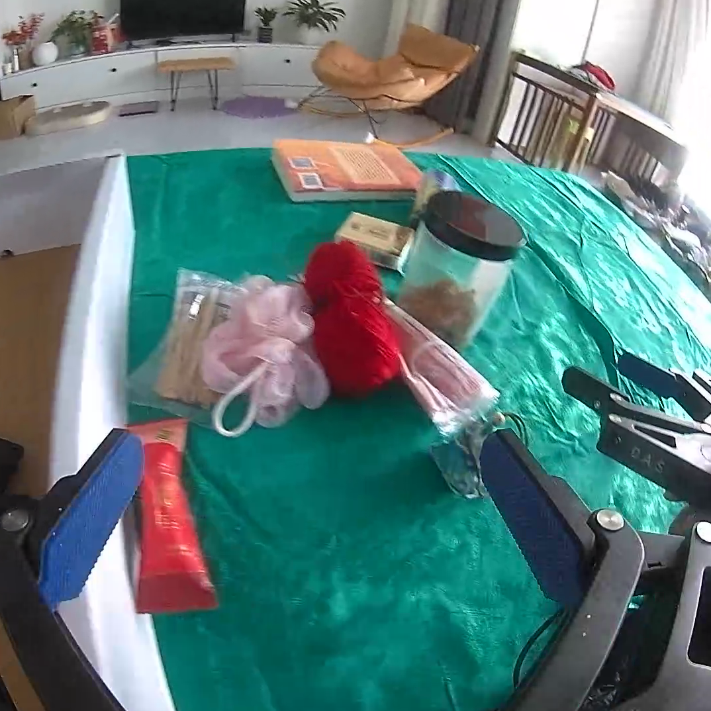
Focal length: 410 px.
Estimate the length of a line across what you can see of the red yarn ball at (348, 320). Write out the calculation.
Physical size ~ 11.5 cm
Opposite edges: (325, 243), (371, 393)
Size in the image = sqrt((371 - 325)**2 + (393 - 243)**2) = 157 px
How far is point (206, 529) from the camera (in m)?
0.22
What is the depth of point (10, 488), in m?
0.21
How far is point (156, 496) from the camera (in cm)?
20.3
